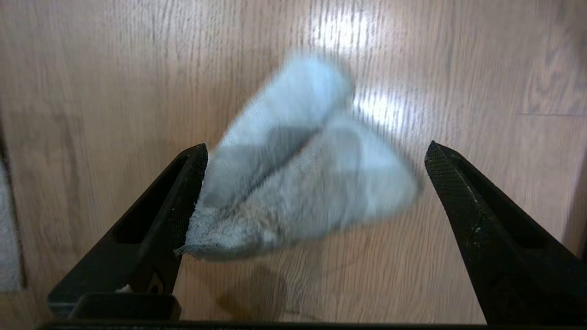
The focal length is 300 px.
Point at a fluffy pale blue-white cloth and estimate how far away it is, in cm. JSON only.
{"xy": [306, 178], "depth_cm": 43.9}
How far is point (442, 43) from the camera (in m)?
0.402
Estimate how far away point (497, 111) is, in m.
0.413
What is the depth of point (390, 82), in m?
0.417
